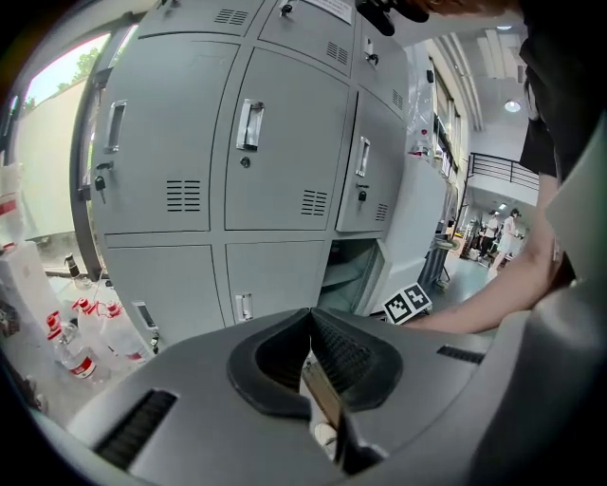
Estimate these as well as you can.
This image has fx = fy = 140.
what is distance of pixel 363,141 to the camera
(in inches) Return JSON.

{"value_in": 13.1}

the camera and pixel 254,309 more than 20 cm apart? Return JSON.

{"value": true}

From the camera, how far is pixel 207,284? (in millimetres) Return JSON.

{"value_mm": 296}

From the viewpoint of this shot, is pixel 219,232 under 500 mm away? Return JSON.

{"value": true}

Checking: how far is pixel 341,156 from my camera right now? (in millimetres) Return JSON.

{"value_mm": 342}

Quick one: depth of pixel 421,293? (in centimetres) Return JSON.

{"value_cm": 26.9}

